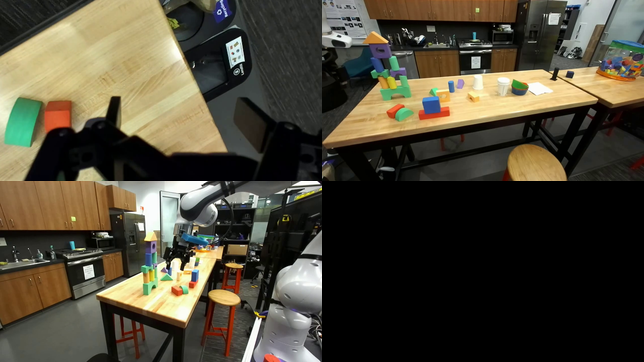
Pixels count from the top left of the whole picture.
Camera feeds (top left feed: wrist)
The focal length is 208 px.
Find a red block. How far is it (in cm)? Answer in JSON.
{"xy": [58, 117], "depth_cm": 31.7}
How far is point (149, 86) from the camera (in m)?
0.379
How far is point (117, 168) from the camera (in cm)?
9.6
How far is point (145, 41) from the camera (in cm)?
34.9
